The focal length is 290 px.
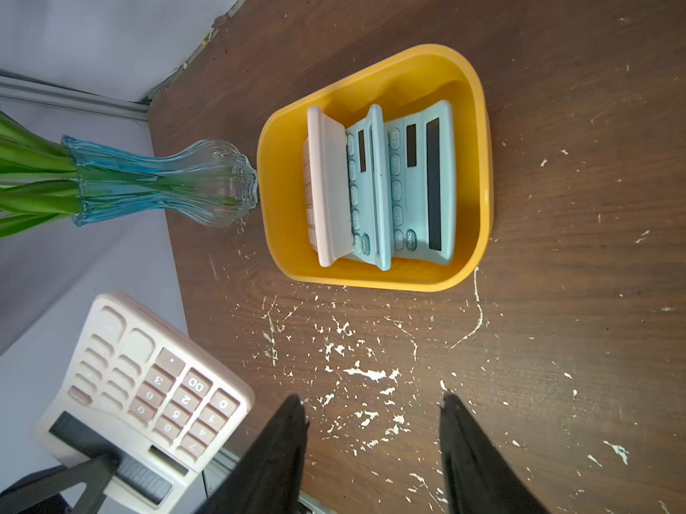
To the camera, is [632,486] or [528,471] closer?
[632,486]

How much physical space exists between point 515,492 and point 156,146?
771mm

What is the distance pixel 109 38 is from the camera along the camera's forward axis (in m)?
0.491

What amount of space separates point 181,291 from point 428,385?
59.7 centimetres

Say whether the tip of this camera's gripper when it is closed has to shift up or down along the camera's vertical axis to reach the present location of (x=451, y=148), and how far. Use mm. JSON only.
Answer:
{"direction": "up", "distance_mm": 122}

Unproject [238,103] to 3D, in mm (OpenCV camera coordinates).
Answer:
(-152, -212, 439)

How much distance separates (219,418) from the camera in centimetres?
21.2

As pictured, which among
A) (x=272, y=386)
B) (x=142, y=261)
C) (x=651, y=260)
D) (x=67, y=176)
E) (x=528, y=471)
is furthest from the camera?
(x=142, y=261)

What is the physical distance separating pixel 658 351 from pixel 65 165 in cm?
50.4

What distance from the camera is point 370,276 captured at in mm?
254

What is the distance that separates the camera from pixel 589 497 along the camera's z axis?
219mm

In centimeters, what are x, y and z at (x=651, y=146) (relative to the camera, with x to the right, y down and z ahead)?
(19.8, -6.5, 16.5)

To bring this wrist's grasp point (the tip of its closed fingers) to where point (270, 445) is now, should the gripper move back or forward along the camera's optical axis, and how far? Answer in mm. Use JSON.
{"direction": "back", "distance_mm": 22}

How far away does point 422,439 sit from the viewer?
0.316 metres

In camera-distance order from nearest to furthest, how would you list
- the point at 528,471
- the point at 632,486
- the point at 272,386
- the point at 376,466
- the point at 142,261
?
the point at 632,486 → the point at 528,471 → the point at 376,466 → the point at 272,386 → the point at 142,261

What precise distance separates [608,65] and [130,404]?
0.392 m

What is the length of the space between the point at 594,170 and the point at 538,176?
0.111 ft

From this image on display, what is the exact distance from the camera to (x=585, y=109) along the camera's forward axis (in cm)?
18.4

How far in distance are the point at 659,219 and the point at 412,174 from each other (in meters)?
0.169

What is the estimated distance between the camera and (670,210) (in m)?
0.164

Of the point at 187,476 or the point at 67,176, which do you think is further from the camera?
the point at 67,176

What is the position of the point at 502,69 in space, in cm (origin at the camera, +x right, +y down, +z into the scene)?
(12.5, -13.7, 21.2)

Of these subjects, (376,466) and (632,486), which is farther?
(376,466)

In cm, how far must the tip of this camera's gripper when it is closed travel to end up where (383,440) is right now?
30.6

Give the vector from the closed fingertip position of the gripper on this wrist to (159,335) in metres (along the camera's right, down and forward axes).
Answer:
(-0.129, -0.001, 0.107)

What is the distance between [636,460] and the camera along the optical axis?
196 mm

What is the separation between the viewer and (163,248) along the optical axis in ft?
2.377
